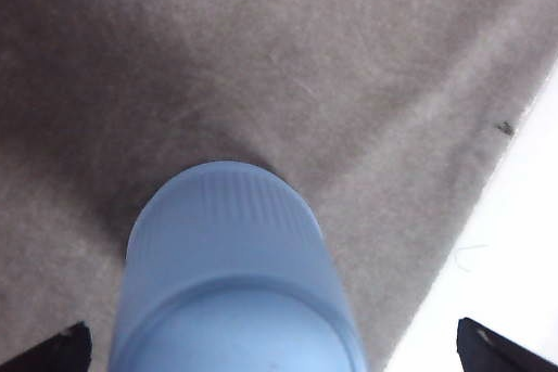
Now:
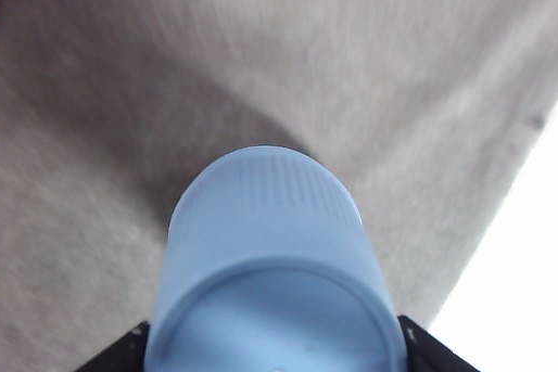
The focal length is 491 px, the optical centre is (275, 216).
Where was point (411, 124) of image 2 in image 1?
[380, 129]
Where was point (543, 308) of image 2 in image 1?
[515, 320]
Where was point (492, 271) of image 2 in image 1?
[463, 283]
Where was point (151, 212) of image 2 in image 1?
[99, 223]
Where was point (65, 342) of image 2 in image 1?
hidden
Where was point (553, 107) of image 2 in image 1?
[522, 113]
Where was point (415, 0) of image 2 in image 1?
[382, 0]
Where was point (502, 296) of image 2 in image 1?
[473, 308]
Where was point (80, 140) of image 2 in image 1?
[20, 145]
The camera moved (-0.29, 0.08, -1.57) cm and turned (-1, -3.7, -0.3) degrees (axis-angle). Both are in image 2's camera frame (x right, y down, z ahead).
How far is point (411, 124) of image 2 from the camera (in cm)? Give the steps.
In image 1: (380, 129)
Lens distortion: small
With the camera's turn undone = (380, 129) rotated by (1, 3.7, 0.3) degrees = (415, 119)
Shift in y = 119 - 124 = -5 px, too small to triangulate
Estimated depth: about 24.1 cm
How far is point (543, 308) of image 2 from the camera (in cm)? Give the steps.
In image 1: (515, 320)
Lens distortion: small
With the camera's turn undone = (515, 320) rotated by (1, 3.7, 0.3) degrees = (554, 316)
Shift in x = 554 - 543 = 11 px
Pixels from centre = 554 - 275 = 279 px
Depth = (focal length * move right - pixels from centre * move ahead) / shift = (491 * (-0.29) - 279 * (-1.57)) / 11 = (-142.39 - (-438.03)) / 11 = 295.64 / 11 = 26.9 cm
